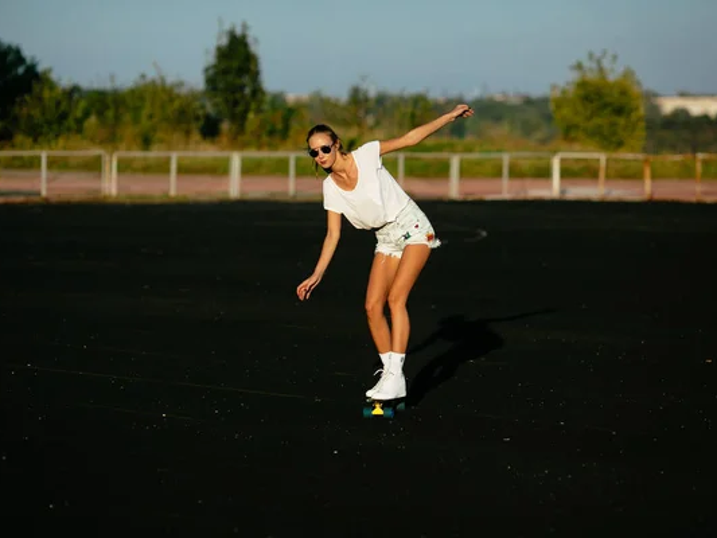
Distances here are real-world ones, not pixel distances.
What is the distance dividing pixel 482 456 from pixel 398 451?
0.44 m

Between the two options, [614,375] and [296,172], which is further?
[296,172]

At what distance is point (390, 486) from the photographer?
6695mm

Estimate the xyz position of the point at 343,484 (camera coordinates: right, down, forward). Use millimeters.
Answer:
(-68, 994, 6715)

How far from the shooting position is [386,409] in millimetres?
8554

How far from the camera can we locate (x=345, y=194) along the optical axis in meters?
8.58

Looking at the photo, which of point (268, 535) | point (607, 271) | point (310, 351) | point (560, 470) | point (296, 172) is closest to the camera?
point (268, 535)

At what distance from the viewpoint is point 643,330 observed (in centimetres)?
1288

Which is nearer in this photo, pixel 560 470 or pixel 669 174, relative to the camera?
pixel 560 470

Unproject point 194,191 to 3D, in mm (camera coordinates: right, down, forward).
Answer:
(-5114, -2410, 45449)

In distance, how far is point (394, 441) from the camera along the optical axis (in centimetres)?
780

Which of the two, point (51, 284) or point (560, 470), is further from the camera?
point (51, 284)

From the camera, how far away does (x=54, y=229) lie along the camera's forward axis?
89.4ft

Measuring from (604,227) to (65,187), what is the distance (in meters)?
22.3

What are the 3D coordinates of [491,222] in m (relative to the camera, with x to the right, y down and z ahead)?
(2.79, -0.97, 30.51)

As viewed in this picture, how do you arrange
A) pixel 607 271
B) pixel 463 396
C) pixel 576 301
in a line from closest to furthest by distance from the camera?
pixel 463 396
pixel 576 301
pixel 607 271

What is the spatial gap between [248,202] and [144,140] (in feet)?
75.0

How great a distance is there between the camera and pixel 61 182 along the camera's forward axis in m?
49.4

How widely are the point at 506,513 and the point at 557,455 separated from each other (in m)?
1.28

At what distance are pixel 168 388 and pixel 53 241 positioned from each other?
1505cm

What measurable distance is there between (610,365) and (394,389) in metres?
2.67

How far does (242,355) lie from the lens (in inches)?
439

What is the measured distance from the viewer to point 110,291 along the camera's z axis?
16.0 m
